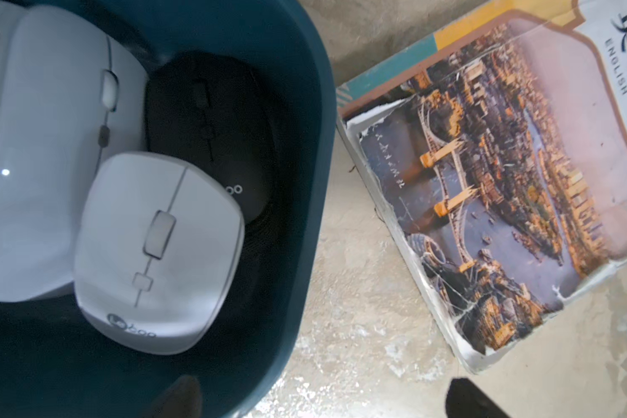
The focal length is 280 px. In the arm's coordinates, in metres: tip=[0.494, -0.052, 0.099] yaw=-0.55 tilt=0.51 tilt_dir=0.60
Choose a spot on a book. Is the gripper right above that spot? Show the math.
Book: pixel (526, 170)
Going straight down, the gripper lands at: (299, 319)
Offset right in the picture ≈ 0.143 m
Offset up in the picture ≈ 0.085 m
Picture right, in the arm's axes = (cos(yaw), sin(yaw)) = (cos(-0.55), sin(-0.55)) = (0.853, -0.523)
Picture up, in the arm's axes = (-sin(yaw), cos(yaw)) = (0.523, 0.853)
Move = offset right × picture right + offset up × picture up = 0.143 × (0.853, -0.523) + 0.085 × (0.523, 0.853) = (0.166, -0.002) m
Target = tip + move = (0.494, -0.052) + (0.166, -0.002) = (0.660, -0.054) m
Length of the move = √(0.166² + (-0.002)²) = 0.166 m
Lined up (within 0.02 m)? 0.166 ≥ 0.02, so no
